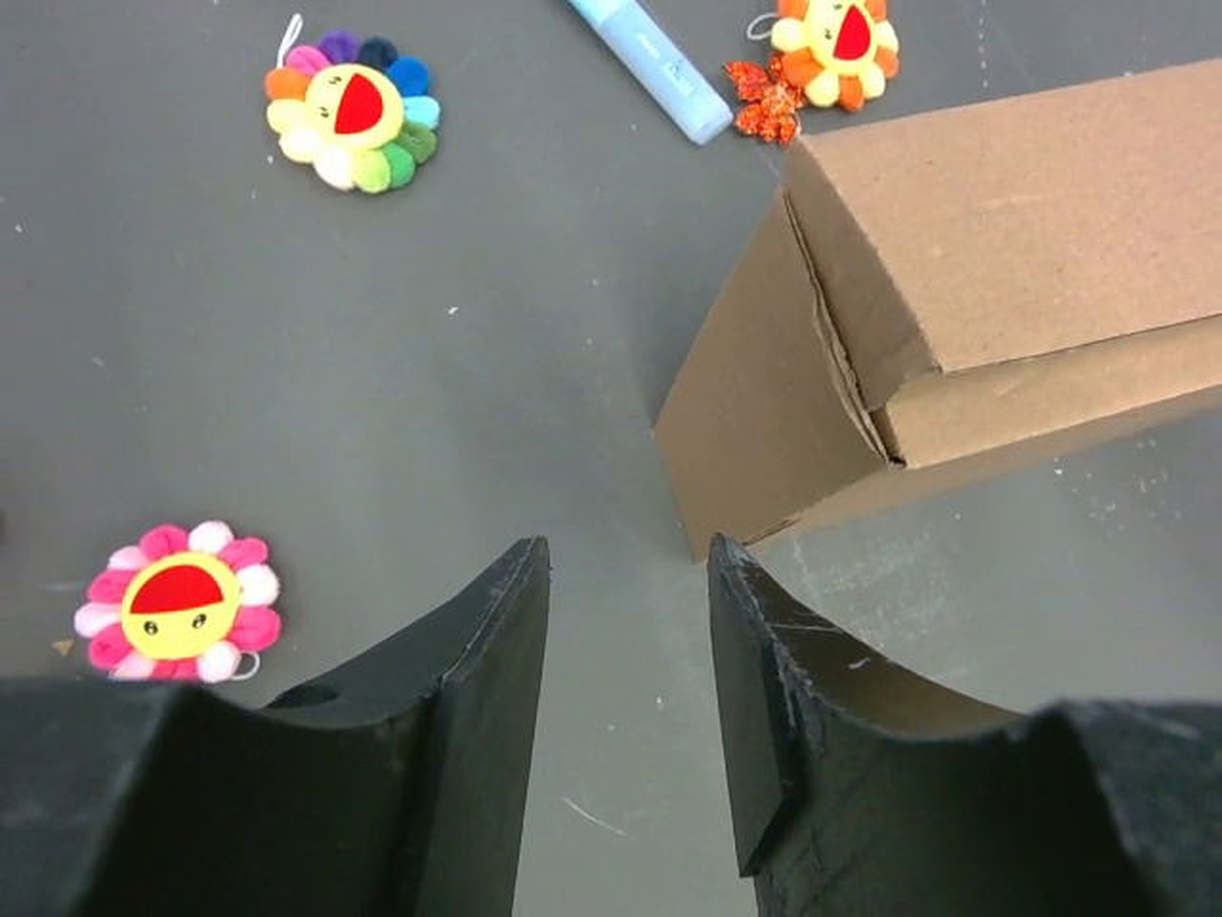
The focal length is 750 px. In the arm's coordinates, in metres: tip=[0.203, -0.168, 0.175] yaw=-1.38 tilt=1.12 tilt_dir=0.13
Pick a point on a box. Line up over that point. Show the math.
Box: at (974, 291)
Where the gripper would land: (579, 601)
Error right in the picture ≈ 0.056 m
Error up in the picture ≈ 0.041 m
Picture right, in the arm's axes = (cos(yaw), sin(yaw)) = (cos(-1.38), sin(-1.38)) = (0.190, -0.982)
Picture up, in the arm's axes = (-sin(yaw), cos(yaw)) = (0.982, 0.190)
Move = error right × picture right + error up × picture up = 0.056 × (0.190, -0.982) + 0.041 × (0.982, 0.190) = (0.051, -0.047) m
Target = tip + move = (0.203, -0.168) + (0.051, -0.047) = (0.254, -0.215) m
Length of the move = √(0.051² + (-0.047)²) = 0.069 m
Lined up already (within 0.02 m)? 0.069 ≥ 0.02, so no
